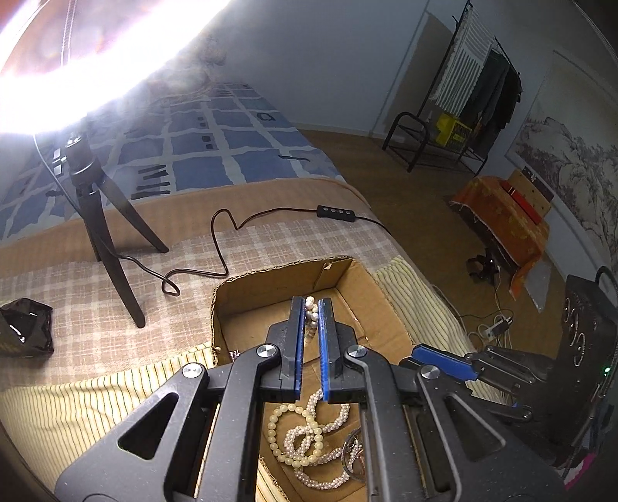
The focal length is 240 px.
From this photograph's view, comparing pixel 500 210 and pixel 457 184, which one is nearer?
pixel 500 210

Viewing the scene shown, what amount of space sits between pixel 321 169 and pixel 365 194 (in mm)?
695

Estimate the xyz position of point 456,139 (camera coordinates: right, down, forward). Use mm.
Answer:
(1303, -920, 1669)

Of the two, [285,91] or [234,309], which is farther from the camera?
[285,91]

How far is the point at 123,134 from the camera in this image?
475 millimetres

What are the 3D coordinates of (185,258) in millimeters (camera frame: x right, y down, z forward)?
(-162, 20, 283)

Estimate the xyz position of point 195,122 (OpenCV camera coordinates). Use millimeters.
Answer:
(-348, -370, 601)

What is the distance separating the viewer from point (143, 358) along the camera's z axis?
184mm

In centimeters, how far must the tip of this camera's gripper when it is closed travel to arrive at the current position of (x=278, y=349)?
5.2

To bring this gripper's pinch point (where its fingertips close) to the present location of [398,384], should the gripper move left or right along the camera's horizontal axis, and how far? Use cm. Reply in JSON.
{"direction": "right", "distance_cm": 3.0}

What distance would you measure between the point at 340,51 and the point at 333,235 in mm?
1529

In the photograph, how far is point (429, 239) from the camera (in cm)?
107.3

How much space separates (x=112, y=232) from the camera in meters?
0.268

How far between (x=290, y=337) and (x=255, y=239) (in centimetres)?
26.0

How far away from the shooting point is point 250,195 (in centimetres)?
40.2

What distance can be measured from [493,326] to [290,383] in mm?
1071

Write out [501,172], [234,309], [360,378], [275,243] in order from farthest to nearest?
[501,172]
[275,243]
[234,309]
[360,378]

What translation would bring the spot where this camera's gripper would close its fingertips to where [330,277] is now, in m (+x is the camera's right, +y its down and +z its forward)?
(0.025, 0.006, 0.154)

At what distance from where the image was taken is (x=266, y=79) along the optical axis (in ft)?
3.930

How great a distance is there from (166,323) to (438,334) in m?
0.359

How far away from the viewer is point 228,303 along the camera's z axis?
0.226 metres

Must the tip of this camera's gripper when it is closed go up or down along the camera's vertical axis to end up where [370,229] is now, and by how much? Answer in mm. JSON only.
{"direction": "up", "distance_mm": 61}

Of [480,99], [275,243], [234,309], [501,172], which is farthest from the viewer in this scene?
[501,172]

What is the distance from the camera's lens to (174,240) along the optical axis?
297 mm

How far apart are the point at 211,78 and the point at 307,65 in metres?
0.835

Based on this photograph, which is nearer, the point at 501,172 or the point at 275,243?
the point at 275,243

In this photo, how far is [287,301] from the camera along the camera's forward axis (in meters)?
0.276
